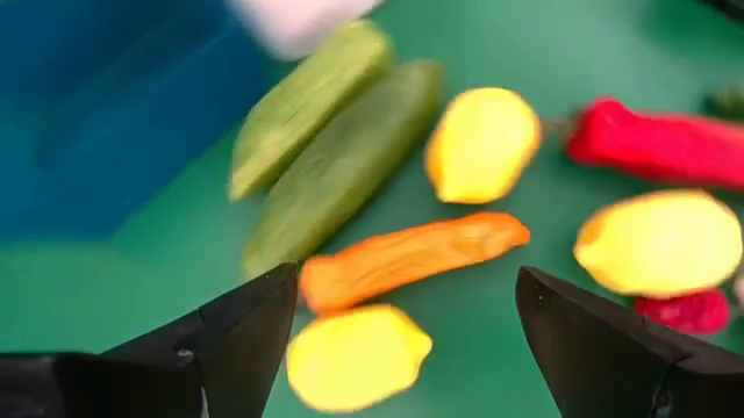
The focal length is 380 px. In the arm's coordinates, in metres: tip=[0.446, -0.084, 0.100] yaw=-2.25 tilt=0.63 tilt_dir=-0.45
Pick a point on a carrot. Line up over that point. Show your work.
Carrot: pixel (407, 261)
Going straight down, the gripper lands at: (425, 294)
Gap right in the image ≈ -0.007 m
Gap up in the image ≈ 0.014 m
Image right, in the arm's axes = (cos(yaw), sin(yaw)) = (cos(-2.25), sin(-2.25)) = (-0.628, -0.778)
Image up, in the arm's axes = (-sin(yaw), cos(yaw)) = (0.778, -0.628)
Move = gap right · image right + gap up · image up = -0.007 · (-0.628, -0.778) + 0.014 · (0.778, -0.628) = (0.015, -0.003) m
Goal = tip + move = (0.446, -0.084) + (0.015, -0.003) = (0.461, -0.087) m
Distance to move = √(0.015² + (-0.003)²) = 0.015 m
Lined up already (within 0.02 m)? 0.015 < 0.02, so yes
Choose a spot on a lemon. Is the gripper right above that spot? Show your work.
Lemon: pixel (356, 353)
Going straight down, the gripper lands at: (425, 294)
Gap right in the image ≈ -0.030 m
Gap up in the image ≈ -0.027 m
Image right, in the arm's axes = (cos(yaw), sin(yaw)) = (cos(-2.25), sin(-2.25)) = (-0.628, -0.778)
Image up, in the arm's axes = (-sin(yaw), cos(yaw)) = (0.778, -0.628)
Move = gap right · image right + gap up · image up = -0.030 · (-0.628, -0.778) + (-0.027) · (0.778, -0.628) = (-0.002, 0.040) m
Goal = tip + move = (0.446, -0.084) + (-0.002, 0.040) = (0.444, -0.044) m
Distance to move = √((-0.002)² + 0.040²) = 0.040 m
Lined up (within 0.02 m)? 0.040 ≥ 0.02, so no
